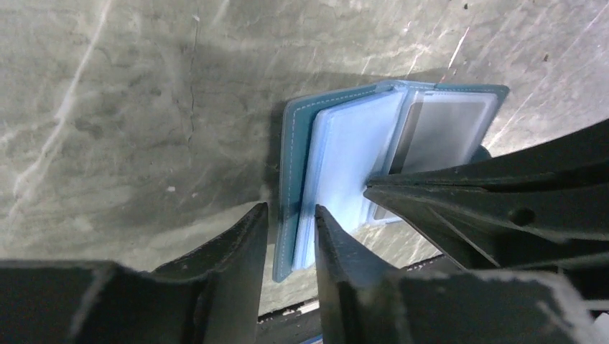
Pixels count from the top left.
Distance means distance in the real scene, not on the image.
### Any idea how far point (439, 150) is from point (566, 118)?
0.262m.

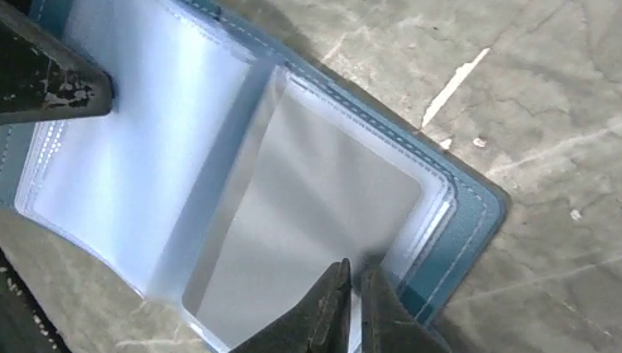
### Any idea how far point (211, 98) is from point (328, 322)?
0.090m.

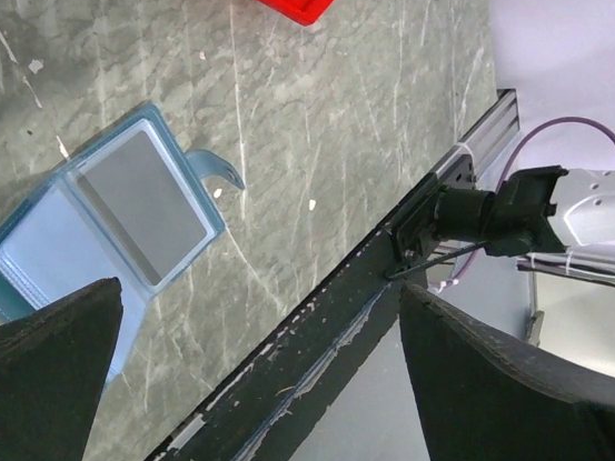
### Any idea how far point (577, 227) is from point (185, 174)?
0.368m.

